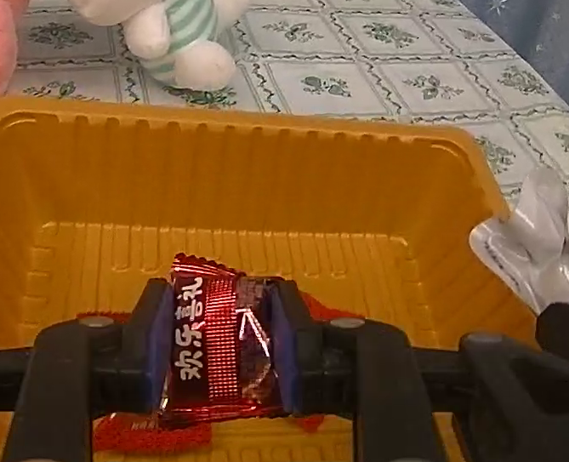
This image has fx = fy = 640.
* **the red foil candy seen at 219,344 depth value:** 14 cm
* **point 406,259 vs point 63,406 closest:** Point 63,406
* **depth diff point 239,173 - point 480,395:** 24 cm
* **farther from lens, point 298,172 or point 522,261:** Point 298,172
* **the orange tray seen at 465,156 depth value:** 34 cm
